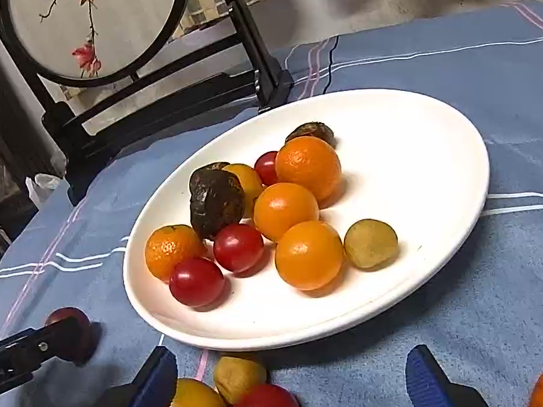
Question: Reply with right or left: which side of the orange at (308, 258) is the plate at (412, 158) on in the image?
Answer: right

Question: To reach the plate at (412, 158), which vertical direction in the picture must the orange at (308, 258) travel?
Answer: up

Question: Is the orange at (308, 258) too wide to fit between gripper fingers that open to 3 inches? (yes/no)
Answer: No

